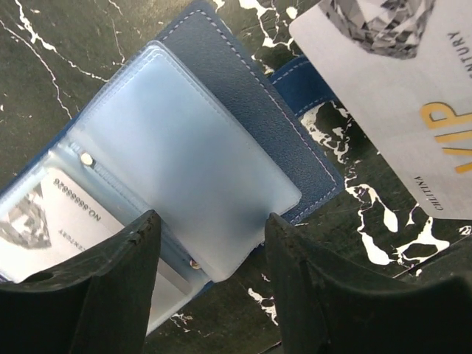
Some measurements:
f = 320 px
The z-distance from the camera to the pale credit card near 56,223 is 5.6 in.
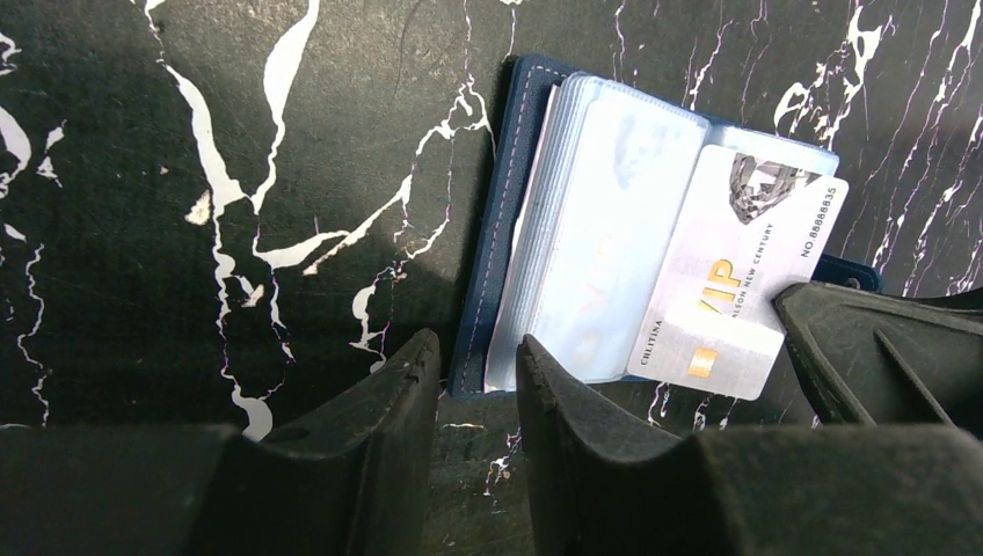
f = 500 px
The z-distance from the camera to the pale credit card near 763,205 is 6.6 in.
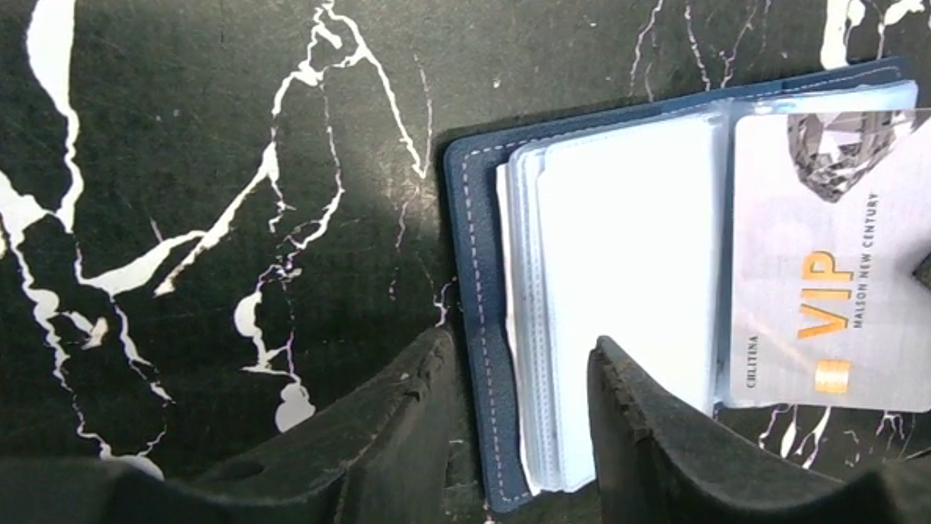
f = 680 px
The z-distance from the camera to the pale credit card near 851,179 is 6.4 in.
